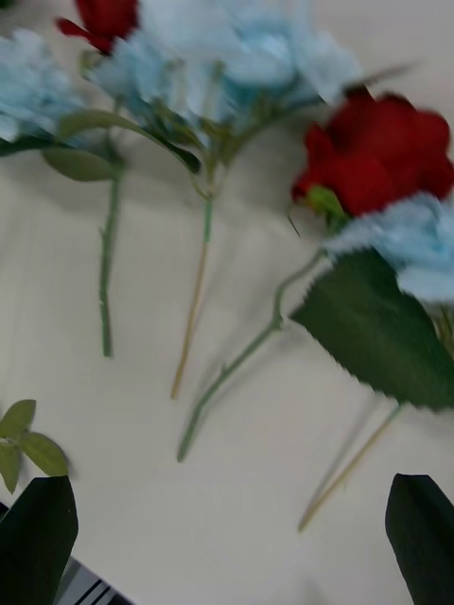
Q: please estimate depth for the point at (421, 23)
A: roughly 21.8 cm
Q: please estimate depth for the point at (206, 355)
A: roughly 30.6 cm
Q: please estimate depth for the point at (138, 478)
A: roughly 35.4 cm
Q: please estimate depth for the point at (50, 261)
A: roughly 35.3 cm
